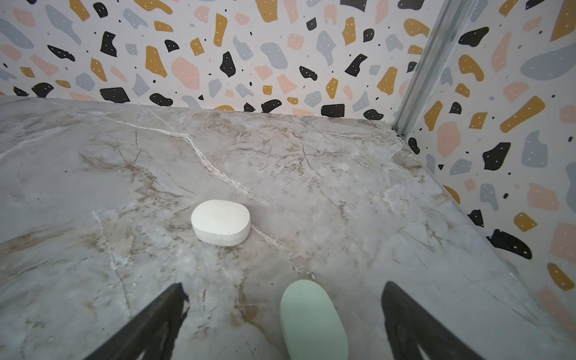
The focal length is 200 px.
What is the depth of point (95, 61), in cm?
41.4
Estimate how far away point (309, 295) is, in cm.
15.8
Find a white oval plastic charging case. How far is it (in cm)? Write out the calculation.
Position in the image: (220, 218)
Edges: (190, 218), (250, 226)
Size in pixels = √((250 − 190)² + (226 − 218)²) = 61 px
Actual size ≈ 6.0 cm
Distance from the camera = focal length × actual size ÷ size in pixels = 200 × 6.0 ÷ 61 = 19.7 cm
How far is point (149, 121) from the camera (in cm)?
38.6
